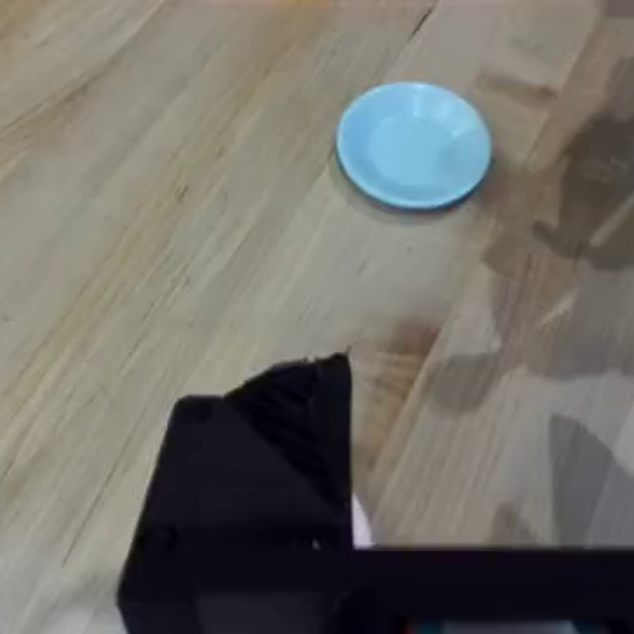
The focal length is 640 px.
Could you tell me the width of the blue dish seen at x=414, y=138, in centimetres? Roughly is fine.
8
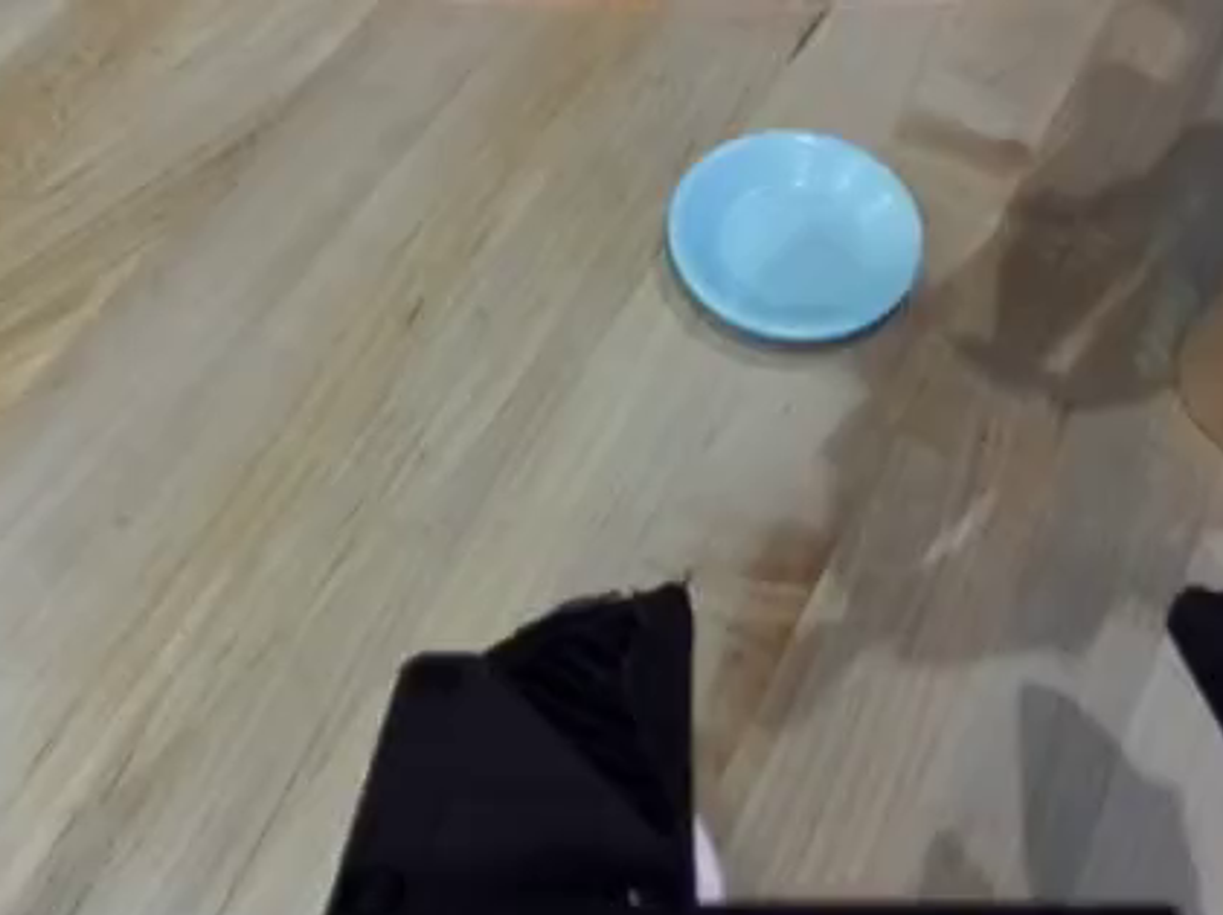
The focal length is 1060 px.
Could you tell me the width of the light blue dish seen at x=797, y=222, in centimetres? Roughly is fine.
8
